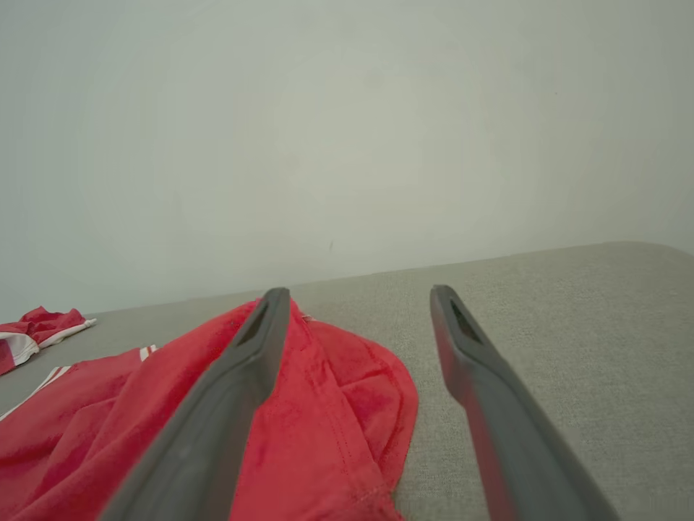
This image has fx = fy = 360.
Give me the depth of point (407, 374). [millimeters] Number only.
277
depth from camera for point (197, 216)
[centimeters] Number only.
69.8
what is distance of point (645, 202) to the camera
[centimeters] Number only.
54.5
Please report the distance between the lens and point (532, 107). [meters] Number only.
0.534
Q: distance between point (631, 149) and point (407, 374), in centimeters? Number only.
53.4
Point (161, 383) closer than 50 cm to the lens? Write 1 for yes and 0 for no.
1
